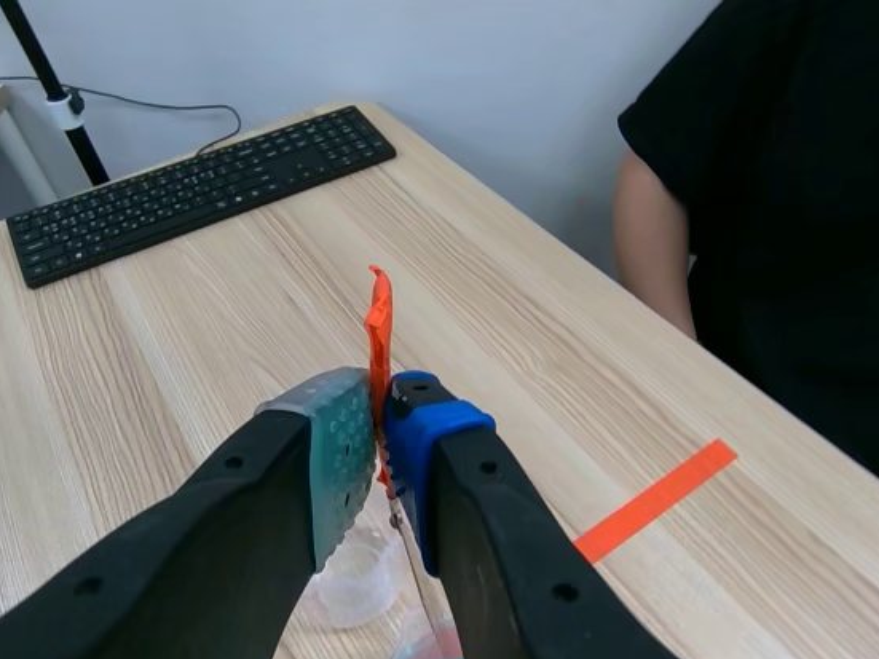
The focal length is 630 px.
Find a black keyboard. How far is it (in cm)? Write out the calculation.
Pixel: (82, 232)
Edges: (17, 254), (379, 133)
Size in the image = √((379 - 17)² + (254 - 133)²) = 382 px
Actual size ≈ 41.4 cm
Distance = focal length × actual size / size in the image = 630 × 41.4 / 382 = 68.3 cm
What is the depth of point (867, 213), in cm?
51.1
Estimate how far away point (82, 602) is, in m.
0.061
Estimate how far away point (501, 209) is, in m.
0.671
